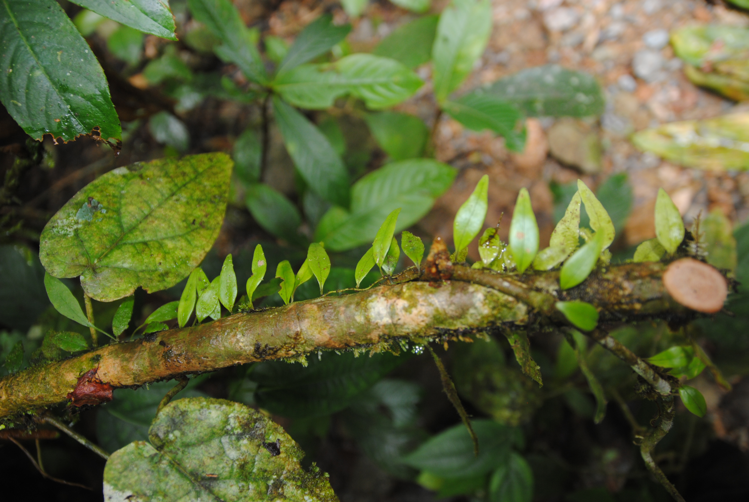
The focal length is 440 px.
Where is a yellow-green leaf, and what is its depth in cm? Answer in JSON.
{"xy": [523, 232], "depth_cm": 16.4}
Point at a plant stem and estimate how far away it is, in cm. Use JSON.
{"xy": [91, 320], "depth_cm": 20.8}
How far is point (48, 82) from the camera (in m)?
0.193
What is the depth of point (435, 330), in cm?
17.0
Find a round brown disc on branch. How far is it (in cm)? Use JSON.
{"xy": [696, 285], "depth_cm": 15.4}
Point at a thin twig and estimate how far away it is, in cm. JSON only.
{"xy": [43, 470], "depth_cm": 21.5}
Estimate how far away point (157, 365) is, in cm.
19.0
